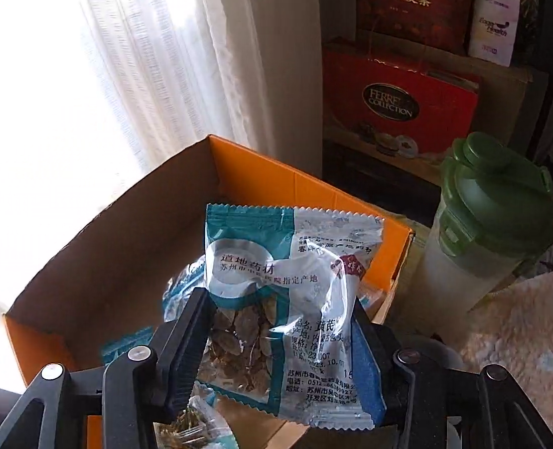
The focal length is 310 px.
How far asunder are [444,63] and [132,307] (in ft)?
2.070

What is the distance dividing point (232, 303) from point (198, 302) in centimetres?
1.4

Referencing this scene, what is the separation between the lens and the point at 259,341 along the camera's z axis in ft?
0.363

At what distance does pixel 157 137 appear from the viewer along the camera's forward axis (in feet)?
1.477

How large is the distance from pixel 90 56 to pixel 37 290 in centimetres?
30.2

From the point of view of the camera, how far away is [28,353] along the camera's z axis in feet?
0.641

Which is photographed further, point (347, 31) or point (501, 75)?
point (347, 31)

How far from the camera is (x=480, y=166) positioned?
0.124 m

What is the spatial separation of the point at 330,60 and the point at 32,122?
1.737ft

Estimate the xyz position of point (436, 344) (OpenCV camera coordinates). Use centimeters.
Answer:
(12.2, 9.3, 20.1)

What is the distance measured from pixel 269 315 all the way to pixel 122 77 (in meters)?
0.402

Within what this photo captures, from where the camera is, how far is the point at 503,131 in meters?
0.482

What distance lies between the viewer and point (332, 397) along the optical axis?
0.100 metres

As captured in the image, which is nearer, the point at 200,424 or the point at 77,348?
the point at 200,424

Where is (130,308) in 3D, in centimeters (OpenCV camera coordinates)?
(-15.6, 9.1, 29.7)

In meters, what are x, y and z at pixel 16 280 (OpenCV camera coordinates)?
(-0.484, 0.109, 0.418)

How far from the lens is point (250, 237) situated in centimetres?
11.7

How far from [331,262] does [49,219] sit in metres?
0.513

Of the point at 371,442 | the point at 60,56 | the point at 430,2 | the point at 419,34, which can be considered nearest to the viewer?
the point at 371,442

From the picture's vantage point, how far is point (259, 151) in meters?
0.452

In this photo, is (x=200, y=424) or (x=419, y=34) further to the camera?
(x=419, y=34)

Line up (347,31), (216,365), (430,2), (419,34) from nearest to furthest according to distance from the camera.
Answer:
(216,365), (430,2), (419,34), (347,31)

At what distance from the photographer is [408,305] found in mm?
245
